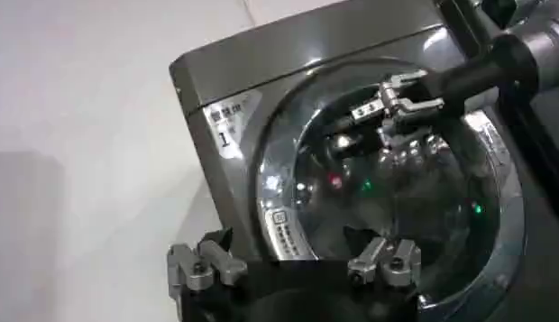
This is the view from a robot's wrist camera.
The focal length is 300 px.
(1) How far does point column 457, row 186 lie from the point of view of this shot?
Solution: 25.9 in
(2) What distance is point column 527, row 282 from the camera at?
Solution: 23.9 in
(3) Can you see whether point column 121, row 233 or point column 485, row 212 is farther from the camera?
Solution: point column 121, row 233
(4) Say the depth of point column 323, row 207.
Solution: 25.1 in
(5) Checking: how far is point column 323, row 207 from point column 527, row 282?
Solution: 17.5 in
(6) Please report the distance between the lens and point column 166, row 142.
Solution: 59.8 in
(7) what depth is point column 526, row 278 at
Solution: 24.0 in
